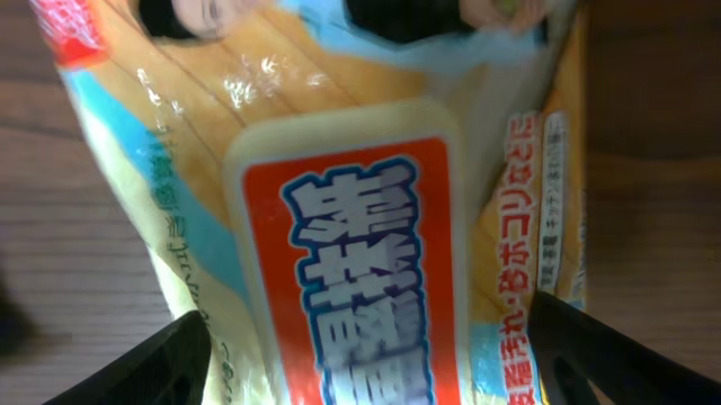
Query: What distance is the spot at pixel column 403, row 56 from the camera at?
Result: 66 mm
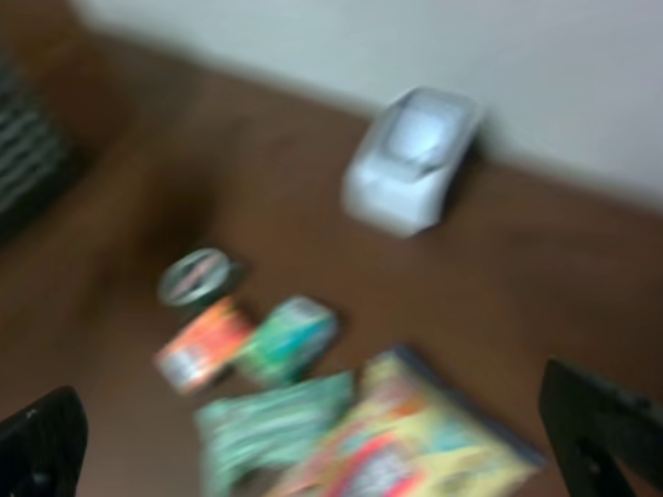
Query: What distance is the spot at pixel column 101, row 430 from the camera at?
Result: 413 mm
